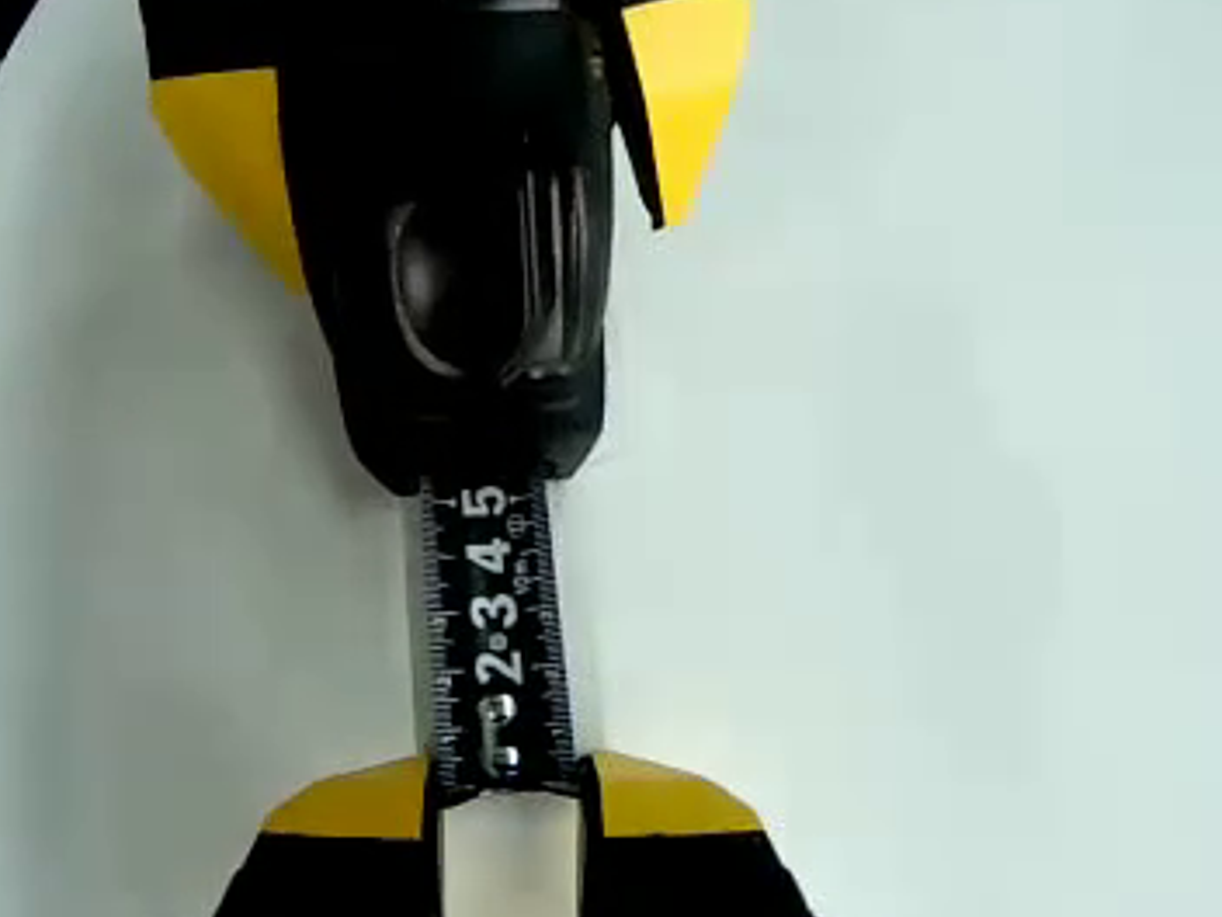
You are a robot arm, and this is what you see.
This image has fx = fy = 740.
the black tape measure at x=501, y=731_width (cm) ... 2.2
